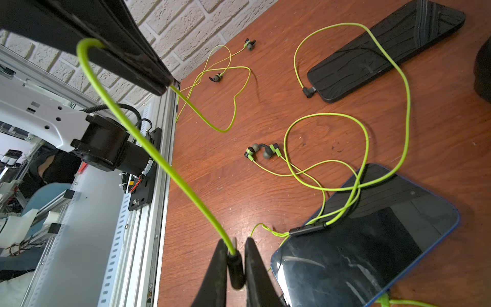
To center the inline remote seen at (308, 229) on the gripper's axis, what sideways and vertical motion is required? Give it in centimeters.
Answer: 6.7 centimetres right, then 4.8 centimetres down
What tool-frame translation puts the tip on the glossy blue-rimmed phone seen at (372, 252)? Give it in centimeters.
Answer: 10.8 centimetres right, then 4.2 centimetres down, then 2.8 centimetres forward
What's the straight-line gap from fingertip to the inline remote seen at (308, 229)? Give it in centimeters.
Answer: roughly 9.9 centimetres
